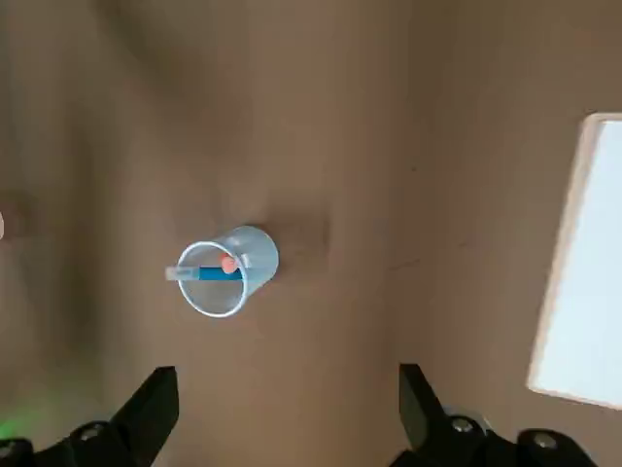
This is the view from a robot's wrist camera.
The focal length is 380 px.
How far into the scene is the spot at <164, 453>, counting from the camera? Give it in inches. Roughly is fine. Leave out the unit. 26
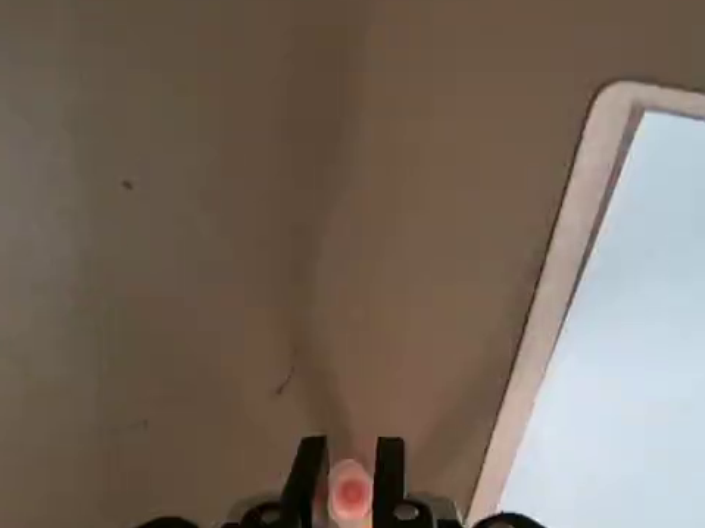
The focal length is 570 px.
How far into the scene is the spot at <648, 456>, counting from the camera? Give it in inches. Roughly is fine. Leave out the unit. 9
